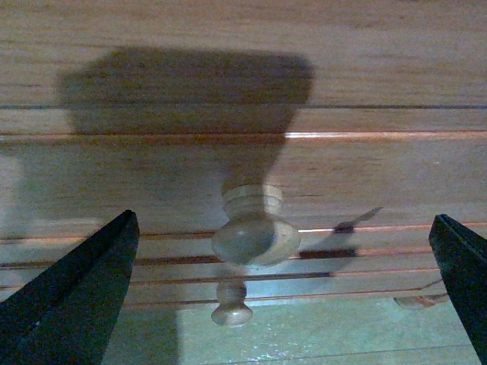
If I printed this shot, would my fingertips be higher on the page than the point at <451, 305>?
Yes.

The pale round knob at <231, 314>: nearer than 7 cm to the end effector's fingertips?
No.

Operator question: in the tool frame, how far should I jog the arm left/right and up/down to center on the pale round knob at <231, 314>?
2.1 cm to the left and 12.7 cm down.

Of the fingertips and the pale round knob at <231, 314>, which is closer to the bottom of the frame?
The pale round knob at <231, 314>.

